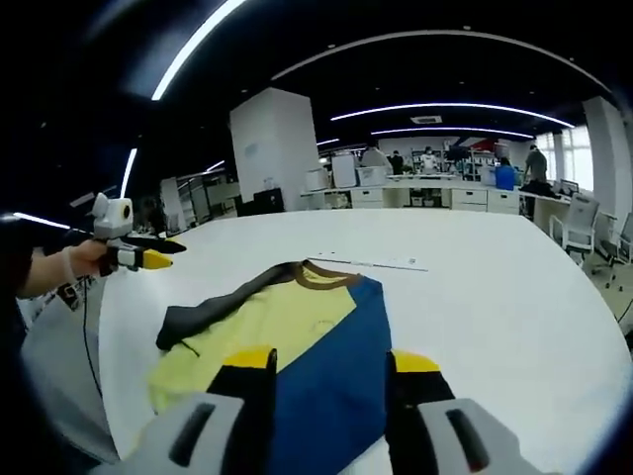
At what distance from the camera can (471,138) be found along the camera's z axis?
4.388m

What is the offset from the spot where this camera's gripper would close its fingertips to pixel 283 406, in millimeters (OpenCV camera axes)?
(-51, 81, 19)

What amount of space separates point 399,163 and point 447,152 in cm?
146.6

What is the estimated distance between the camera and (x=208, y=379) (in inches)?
6.65

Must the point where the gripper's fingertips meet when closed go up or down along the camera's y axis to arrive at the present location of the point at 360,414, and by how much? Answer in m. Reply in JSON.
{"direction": "down", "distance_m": 0.082}

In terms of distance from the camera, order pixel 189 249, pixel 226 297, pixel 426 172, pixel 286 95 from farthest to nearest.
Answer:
pixel 426 172
pixel 286 95
pixel 189 249
pixel 226 297

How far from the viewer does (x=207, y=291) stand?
0.420 m

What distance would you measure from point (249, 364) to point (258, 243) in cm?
68.5

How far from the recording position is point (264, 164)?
2.740m

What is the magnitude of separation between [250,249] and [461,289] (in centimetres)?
61.8

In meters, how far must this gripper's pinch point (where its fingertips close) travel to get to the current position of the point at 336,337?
0.116

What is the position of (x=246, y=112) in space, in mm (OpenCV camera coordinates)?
(-1289, -2228, 2558)

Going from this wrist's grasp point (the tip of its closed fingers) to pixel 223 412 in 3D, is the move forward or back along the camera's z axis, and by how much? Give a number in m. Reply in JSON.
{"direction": "back", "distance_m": 0.079}

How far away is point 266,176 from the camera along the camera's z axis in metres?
2.791

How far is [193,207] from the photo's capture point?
16.861ft

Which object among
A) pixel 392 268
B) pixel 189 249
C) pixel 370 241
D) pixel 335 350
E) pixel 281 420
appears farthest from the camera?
pixel 189 249

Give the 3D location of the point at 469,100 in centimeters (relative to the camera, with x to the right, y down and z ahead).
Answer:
(310.6, -337.6, 285.6)

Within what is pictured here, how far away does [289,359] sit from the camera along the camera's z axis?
0.214 m

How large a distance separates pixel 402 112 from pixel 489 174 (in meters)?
3.827

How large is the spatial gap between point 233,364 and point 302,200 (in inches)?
121.24

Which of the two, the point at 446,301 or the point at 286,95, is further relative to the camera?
the point at 286,95

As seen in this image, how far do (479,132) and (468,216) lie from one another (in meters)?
6.110

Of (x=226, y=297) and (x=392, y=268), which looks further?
(x=392, y=268)

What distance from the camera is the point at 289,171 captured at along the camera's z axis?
2.804 meters

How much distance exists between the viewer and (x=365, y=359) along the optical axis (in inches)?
7.79

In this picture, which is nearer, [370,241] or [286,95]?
[370,241]

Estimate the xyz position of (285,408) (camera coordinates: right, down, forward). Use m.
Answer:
(-0.038, 0.137, 0.145)
